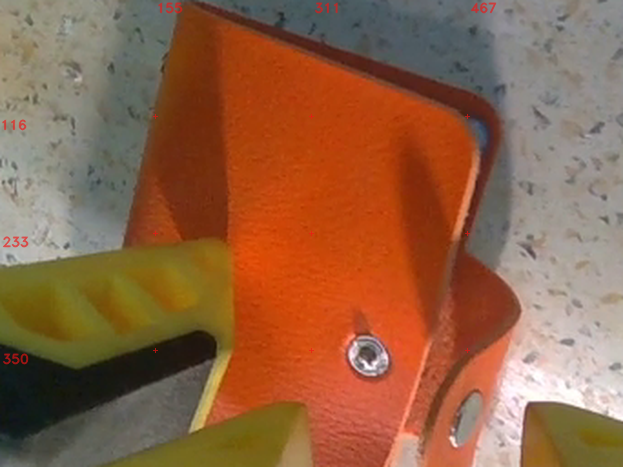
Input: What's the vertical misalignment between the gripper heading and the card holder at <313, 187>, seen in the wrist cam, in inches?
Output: 0.5 inches up.
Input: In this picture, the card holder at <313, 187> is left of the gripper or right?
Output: Left.
